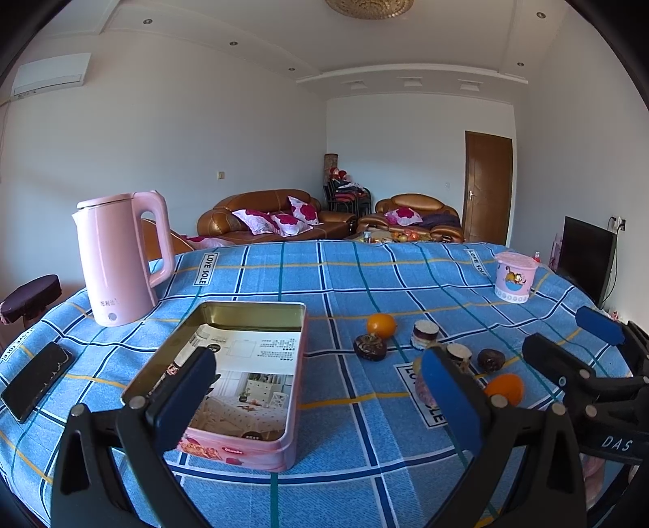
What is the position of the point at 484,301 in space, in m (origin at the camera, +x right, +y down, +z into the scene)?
(0.315, 0.045, 0.391)

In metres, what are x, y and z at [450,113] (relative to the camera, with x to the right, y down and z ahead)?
(2.285, -2.820, 3.100)

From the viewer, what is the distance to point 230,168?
2.64 meters

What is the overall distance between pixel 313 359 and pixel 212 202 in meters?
2.71

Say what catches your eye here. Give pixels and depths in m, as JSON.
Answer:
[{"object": "open pink tin", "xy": [243, 366], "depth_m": 0.263}]

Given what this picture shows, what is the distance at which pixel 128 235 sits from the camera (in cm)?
31.4

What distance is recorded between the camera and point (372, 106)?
369.7 centimetres

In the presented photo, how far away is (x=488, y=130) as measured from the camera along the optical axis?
2890mm

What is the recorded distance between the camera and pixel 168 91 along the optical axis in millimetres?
1633

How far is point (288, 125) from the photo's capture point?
10.880 ft

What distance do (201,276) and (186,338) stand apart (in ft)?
0.69

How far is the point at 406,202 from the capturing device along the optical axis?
3.65 metres

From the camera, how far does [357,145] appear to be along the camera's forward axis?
408.2 cm

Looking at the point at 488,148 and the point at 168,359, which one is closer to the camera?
the point at 168,359

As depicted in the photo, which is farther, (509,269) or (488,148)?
(488,148)

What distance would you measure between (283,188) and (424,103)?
2.94 meters

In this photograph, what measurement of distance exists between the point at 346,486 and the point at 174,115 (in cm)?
286.9

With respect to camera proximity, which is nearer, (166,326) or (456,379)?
(456,379)
